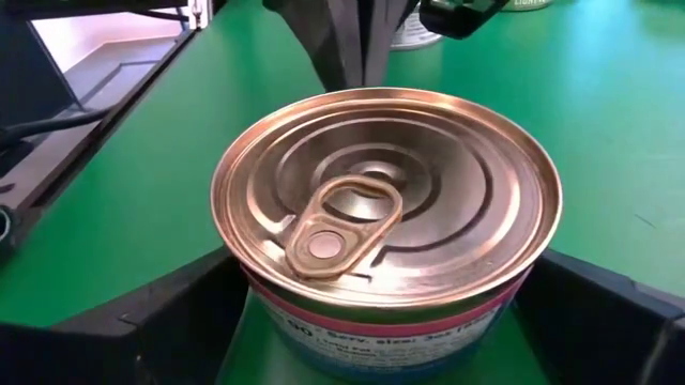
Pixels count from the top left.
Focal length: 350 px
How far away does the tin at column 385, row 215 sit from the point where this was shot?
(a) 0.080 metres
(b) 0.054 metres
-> a
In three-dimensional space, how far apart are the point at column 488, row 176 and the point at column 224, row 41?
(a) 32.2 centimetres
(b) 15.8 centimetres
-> a
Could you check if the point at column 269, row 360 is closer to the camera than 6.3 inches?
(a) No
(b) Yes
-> b
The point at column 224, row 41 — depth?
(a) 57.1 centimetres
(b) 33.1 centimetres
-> b
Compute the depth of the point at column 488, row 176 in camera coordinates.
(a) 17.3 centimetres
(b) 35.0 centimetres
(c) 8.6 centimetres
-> c
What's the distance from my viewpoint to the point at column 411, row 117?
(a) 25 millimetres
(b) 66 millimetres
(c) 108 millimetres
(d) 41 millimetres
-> c
